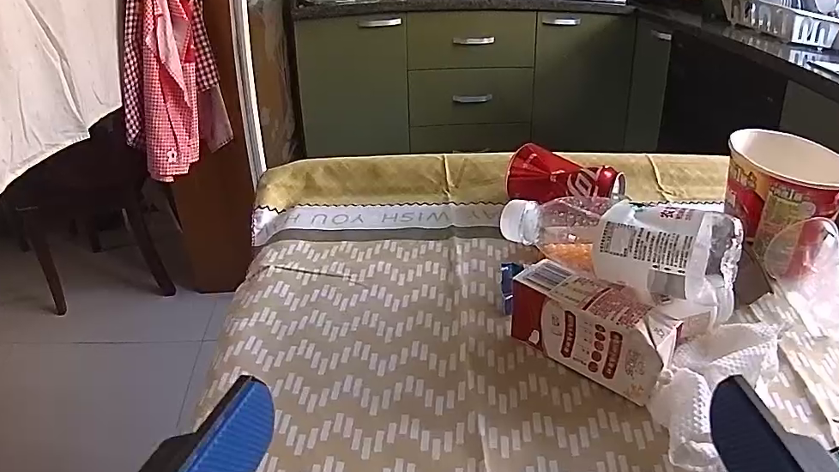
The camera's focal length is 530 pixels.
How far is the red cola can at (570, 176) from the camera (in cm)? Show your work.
Physical span ≈ 11.4 cm
Edge pixels: (508, 169), (624, 183)
Span in the image = √((624 - 508)² + (183 - 169)²) = 117 px
Depth = focal length · physical span / span in the image = 530 · 11.4 / 117 = 51.6 cm
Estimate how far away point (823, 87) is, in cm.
97.8
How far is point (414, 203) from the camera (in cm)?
55.3
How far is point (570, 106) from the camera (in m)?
1.99
